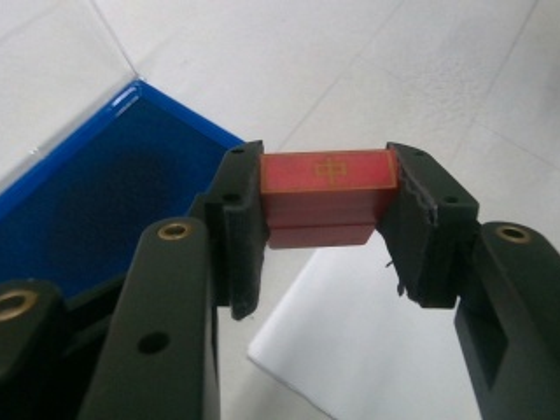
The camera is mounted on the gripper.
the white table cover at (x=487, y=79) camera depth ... 10.6 inches.
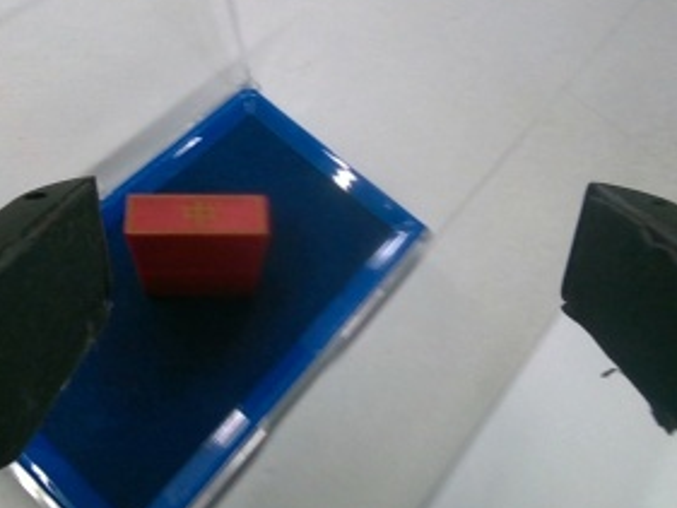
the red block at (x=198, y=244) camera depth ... 4.8 inches.
